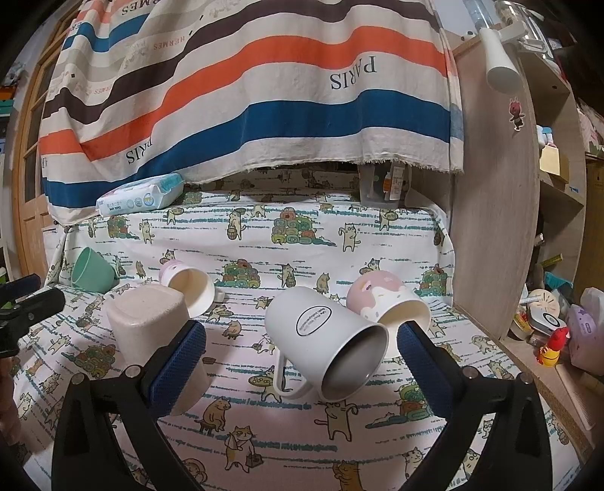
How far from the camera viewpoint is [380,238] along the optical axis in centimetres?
40.9

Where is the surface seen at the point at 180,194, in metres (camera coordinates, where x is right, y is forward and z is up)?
(-0.285, 0.477, 0.140)

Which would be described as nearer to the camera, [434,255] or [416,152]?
[416,152]

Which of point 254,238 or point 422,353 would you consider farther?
point 254,238

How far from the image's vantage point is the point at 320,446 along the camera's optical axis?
0.456 feet

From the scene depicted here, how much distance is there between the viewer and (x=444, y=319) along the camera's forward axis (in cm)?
31.8

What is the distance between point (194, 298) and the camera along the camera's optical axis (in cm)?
34.6

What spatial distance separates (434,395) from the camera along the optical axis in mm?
63

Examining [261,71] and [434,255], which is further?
[434,255]

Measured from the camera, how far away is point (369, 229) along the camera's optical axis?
40.3cm

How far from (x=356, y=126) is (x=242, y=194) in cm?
27.6

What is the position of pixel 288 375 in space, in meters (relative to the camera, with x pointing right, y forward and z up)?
(-0.015, 0.222, -0.127)

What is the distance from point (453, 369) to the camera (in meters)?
0.062

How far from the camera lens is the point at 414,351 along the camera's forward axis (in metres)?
0.085

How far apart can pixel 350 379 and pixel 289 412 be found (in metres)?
0.067

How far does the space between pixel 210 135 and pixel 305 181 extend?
0.247 m

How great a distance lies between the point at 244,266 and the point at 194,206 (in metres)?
0.159
